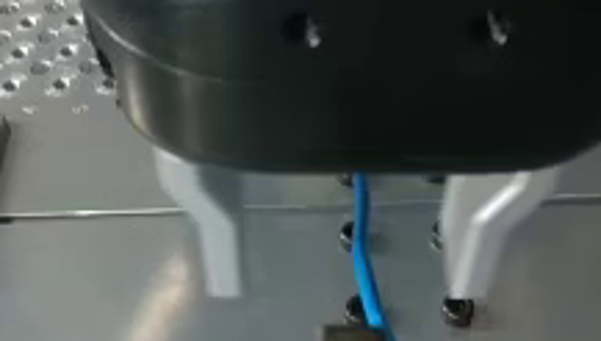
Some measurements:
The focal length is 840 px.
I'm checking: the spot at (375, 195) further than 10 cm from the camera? Yep.
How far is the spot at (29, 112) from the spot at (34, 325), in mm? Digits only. 100
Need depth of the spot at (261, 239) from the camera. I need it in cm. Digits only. 28.4
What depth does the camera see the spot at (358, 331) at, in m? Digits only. 0.066
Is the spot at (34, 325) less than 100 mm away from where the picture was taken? Nope.
